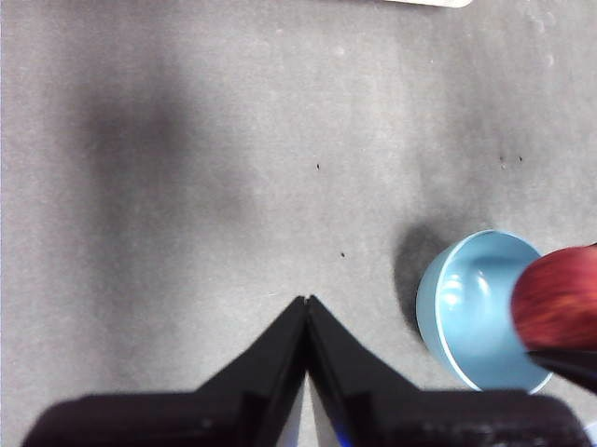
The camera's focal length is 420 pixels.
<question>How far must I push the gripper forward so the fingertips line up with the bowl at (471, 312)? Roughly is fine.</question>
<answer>Around 21 cm.</answer>
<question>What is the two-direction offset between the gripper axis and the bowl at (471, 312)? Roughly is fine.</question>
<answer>Right 14 cm, then down 13 cm.</answer>
